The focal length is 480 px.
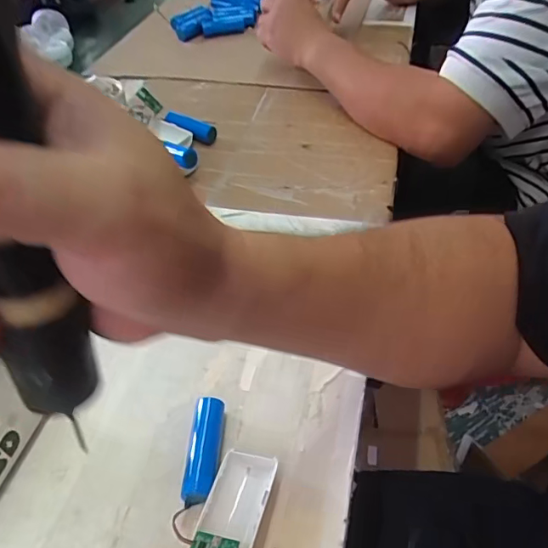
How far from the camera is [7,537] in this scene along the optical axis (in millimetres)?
302

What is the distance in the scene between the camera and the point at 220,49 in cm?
87.7

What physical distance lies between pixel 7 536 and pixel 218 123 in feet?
1.78

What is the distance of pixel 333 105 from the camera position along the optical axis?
0.69 meters

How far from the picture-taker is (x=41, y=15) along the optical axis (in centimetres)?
91.6

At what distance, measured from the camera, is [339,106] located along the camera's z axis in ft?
2.21

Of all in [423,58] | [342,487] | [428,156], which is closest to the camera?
[342,487]

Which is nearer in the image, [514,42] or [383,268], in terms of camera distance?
[383,268]

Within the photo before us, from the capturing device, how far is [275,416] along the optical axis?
0.35m

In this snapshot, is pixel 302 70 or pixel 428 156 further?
pixel 302 70

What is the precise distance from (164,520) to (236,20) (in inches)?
32.99

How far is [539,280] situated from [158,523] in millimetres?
282

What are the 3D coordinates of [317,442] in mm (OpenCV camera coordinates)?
(32, 125, 337)

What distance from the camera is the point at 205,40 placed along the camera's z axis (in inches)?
34.57

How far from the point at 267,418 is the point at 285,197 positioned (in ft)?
0.88

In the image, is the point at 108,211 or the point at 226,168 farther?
the point at 226,168

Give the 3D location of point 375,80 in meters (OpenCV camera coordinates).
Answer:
(0.128, -0.237, 0.620)

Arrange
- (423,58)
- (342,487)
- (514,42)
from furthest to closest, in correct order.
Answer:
(423,58), (514,42), (342,487)

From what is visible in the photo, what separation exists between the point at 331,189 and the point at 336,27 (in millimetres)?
399

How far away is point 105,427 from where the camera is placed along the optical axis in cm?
34.5

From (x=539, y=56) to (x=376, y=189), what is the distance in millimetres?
214

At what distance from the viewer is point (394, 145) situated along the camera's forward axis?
0.60 m

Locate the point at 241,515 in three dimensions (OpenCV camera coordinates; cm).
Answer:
(-2.2, 16.3, 30.5)
